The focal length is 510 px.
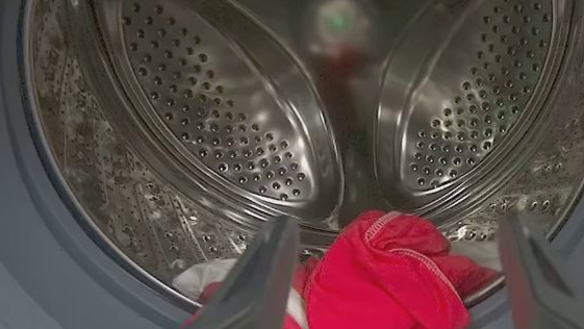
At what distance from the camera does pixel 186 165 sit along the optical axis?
0.60 meters

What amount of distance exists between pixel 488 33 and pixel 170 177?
1.192ft

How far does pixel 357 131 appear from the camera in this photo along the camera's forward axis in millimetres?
563

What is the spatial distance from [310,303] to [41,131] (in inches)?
6.75

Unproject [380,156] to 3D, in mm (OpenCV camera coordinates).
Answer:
(99, -8, 563)

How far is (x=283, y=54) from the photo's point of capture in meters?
0.55

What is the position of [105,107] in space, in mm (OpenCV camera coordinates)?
(-180, -55, 551)

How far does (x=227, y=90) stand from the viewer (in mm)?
573

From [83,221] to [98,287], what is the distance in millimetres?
43

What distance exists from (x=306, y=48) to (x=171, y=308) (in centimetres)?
31.8

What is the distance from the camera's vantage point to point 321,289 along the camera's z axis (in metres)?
0.30

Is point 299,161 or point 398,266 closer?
point 398,266

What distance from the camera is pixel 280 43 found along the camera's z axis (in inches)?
21.41

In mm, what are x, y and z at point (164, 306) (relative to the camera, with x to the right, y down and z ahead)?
(-72, 83, 312)

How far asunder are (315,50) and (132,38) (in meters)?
0.19

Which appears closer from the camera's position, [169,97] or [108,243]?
[108,243]

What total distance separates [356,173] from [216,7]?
22.6cm

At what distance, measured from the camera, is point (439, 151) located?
0.53 m

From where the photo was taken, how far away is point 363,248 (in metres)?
0.30

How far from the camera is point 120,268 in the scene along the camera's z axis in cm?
31.5
